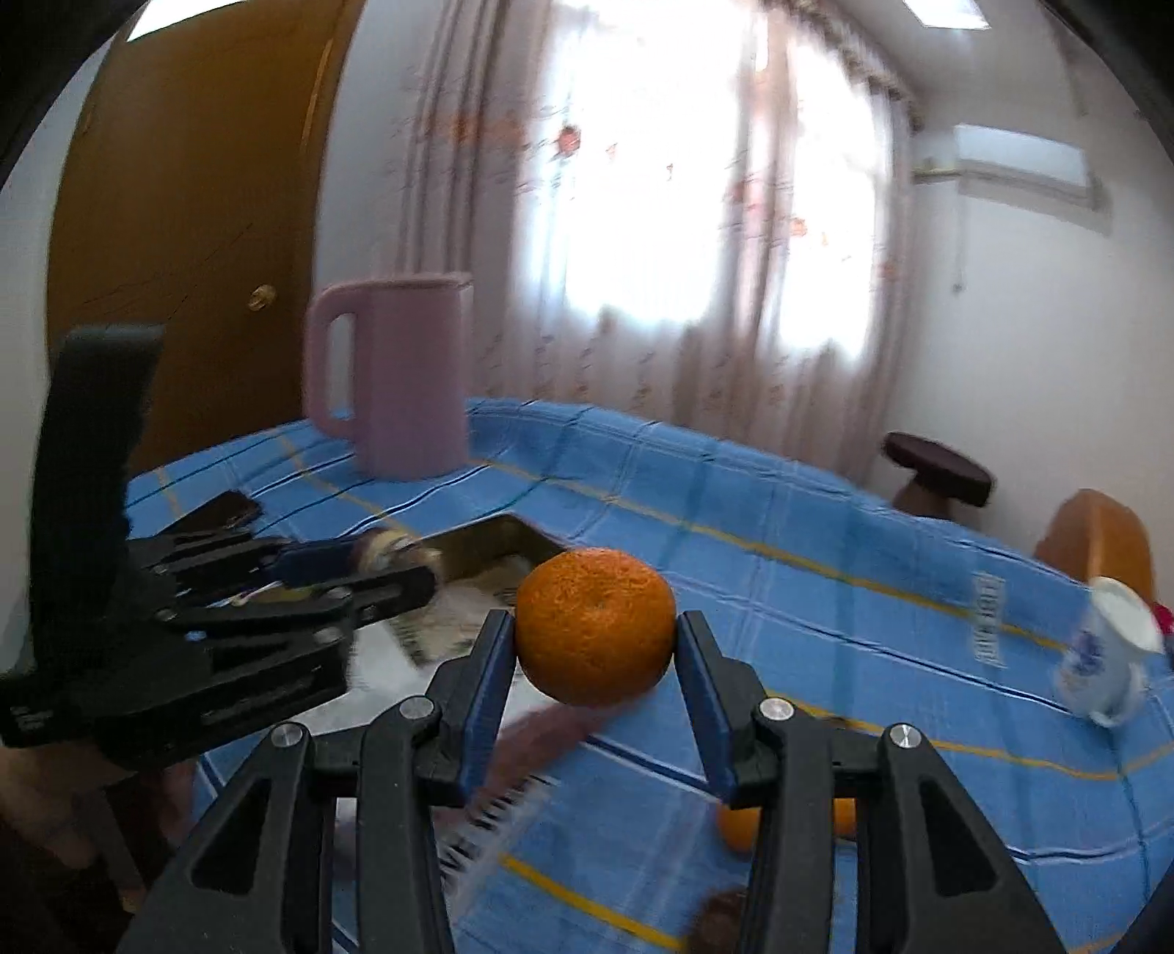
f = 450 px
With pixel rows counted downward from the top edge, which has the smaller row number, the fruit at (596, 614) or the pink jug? The pink jug.
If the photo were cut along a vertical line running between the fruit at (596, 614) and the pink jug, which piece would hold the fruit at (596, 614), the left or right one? Right.
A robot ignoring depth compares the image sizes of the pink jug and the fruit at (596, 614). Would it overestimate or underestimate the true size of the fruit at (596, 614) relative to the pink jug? Overestimate.
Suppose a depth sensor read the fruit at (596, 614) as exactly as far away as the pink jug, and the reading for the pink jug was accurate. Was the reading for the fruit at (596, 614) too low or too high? Too high.
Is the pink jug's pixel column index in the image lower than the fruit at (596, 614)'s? Yes.
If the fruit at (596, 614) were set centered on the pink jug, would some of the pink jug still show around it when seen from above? Yes.
